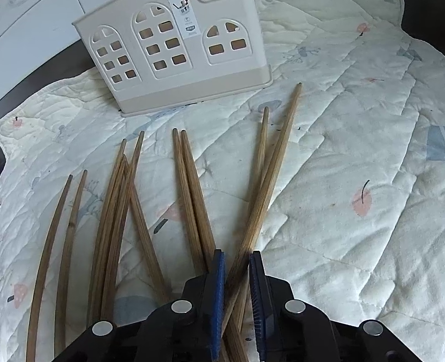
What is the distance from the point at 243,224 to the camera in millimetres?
154

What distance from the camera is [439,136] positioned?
0.148m

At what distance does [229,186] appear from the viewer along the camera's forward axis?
178mm

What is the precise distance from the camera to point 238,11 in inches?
7.80

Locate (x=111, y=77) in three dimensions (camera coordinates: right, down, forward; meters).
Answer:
(-0.131, -0.122, 0.264)

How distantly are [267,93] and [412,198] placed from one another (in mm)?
170

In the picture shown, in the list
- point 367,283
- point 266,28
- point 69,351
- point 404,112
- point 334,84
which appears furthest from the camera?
point 266,28

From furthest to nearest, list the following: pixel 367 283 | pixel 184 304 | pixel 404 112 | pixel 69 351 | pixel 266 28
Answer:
pixel 266 28 > pixel 404 112 > pixel 367 283 > pixel 184 304 > pixel 69 351

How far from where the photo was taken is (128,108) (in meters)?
0.297

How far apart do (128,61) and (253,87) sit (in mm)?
138

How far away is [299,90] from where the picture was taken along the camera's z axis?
0.235 m

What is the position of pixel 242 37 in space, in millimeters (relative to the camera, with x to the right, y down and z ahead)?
(18, -138, 219)

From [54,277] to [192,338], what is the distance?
6.70 inches

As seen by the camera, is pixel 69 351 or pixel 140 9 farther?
pixel 140 9

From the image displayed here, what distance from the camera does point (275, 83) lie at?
0.255m

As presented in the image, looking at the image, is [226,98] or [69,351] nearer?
[69,351]

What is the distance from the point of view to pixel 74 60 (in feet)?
1.066

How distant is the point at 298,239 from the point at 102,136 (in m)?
0.261

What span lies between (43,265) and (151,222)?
4.72 inches

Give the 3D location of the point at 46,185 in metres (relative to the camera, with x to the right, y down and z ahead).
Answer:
(-0.218, 0.003, 0.263)

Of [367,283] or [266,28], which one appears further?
[266,28]

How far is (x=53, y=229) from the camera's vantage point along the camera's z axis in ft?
0.675

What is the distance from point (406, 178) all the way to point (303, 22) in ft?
0.926
